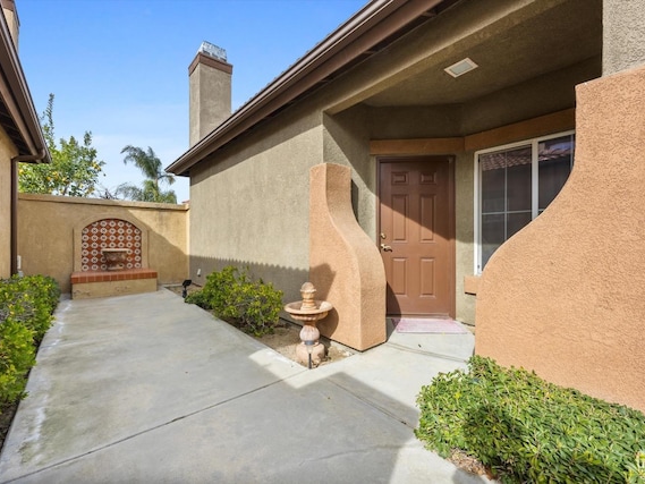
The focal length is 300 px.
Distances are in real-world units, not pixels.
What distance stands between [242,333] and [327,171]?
2927mm

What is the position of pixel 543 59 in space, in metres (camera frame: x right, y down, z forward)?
(2.75, -2.27, 3.81)

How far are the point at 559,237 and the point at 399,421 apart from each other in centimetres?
196

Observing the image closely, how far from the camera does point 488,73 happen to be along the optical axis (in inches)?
162

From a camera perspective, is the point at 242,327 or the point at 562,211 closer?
the point at 562,211

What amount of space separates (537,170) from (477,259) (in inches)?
60.6

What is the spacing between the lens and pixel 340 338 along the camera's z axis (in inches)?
169

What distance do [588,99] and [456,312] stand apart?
3733 mm

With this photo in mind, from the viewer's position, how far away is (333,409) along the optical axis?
2.77 m

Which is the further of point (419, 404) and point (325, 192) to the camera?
point (325, 192)

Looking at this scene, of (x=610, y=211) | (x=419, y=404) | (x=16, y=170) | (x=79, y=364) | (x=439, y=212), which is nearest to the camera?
(x=610, y=211)

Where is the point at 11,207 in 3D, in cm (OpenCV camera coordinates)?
(-700, -77, 673)

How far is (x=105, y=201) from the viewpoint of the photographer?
359 inches

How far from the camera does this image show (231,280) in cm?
593

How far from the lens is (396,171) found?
17.7ft

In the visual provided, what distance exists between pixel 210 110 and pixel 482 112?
8600mm

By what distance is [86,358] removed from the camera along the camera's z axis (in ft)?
12.8

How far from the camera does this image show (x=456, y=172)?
206 inches

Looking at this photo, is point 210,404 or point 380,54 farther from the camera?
point 380,54

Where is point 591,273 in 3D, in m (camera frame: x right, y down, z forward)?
(1.93, 0.23, 2.21)

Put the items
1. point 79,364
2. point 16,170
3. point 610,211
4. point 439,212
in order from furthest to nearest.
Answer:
1. point 16,170
2. point 439,212
3. point 79,364
4. point 610,211

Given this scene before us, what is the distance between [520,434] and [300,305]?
2.71 metres

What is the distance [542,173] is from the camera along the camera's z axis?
437cm
